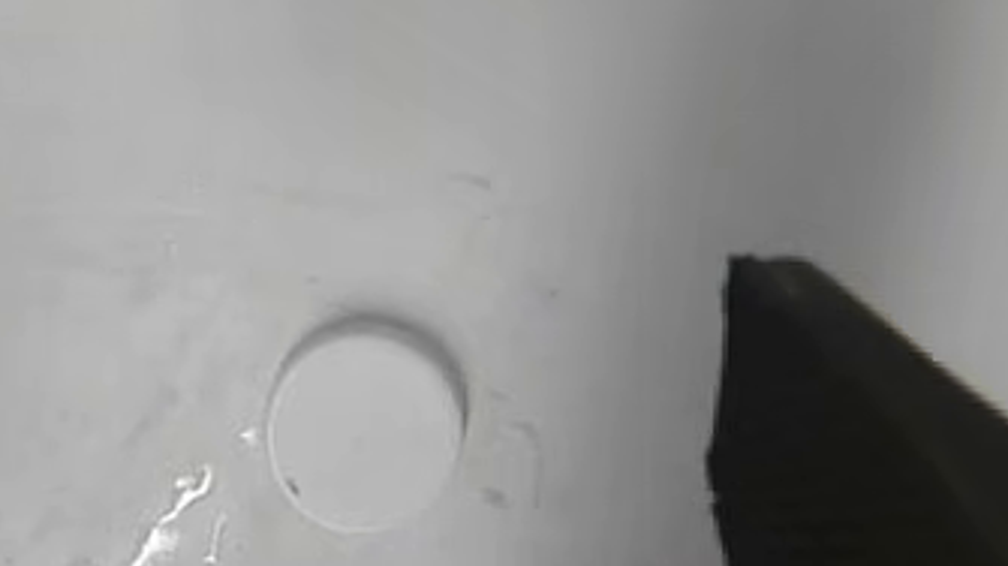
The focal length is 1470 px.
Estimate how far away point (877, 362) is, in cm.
9.9
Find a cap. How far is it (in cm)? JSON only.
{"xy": [368, 426], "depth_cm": 29.3}
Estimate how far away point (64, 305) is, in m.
0.298
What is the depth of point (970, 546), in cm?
7.9
